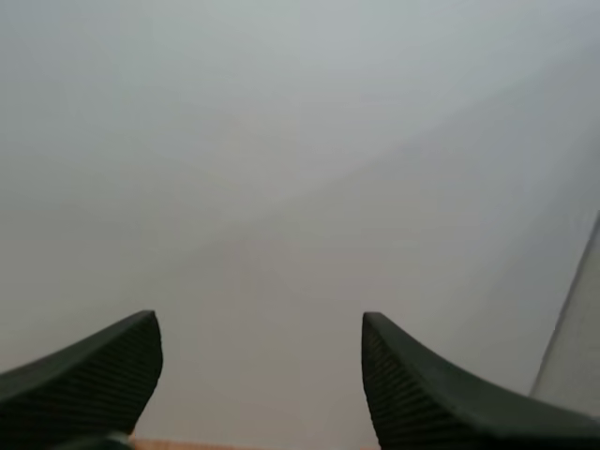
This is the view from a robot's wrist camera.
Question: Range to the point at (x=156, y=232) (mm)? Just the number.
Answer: 413

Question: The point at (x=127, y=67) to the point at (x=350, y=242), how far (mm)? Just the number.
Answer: 307

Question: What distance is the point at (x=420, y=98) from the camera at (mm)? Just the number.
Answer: 390

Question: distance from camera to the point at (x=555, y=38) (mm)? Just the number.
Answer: 379

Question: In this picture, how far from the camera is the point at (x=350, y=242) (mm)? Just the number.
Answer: 426

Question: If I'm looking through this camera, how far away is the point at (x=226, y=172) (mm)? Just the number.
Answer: 402

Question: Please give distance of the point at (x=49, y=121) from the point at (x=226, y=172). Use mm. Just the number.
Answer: 197

